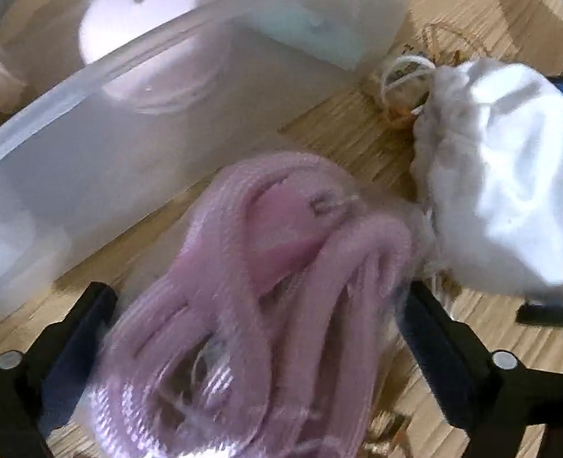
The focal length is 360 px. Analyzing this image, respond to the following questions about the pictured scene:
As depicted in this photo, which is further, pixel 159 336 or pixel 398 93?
pixel 398 93

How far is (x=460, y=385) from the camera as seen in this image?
0.236ft

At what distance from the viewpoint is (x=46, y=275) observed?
0.11 metres

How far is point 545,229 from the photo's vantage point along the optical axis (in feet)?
0.30

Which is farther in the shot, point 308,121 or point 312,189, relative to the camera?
point 308,121

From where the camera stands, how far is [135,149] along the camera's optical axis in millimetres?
84

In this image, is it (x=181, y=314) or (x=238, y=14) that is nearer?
(x=238, y=14)

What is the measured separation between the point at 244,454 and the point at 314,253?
58mm

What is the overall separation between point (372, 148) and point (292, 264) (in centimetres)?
6.7

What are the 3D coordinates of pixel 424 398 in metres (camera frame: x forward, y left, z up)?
(0.112, -0.053, -0.063)

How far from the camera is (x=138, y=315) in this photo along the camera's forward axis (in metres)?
0.09

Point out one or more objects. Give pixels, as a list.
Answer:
- clear plastic bin (152, 127)

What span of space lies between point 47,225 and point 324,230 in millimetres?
79

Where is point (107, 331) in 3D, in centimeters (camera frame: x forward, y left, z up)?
(9.5, 5.2, -3.2)

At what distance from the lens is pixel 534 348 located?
0.12 meters

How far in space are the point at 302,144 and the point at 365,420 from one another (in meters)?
0.10

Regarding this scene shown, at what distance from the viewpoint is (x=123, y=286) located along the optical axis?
0.376 feet

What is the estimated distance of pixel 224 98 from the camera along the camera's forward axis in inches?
3.63
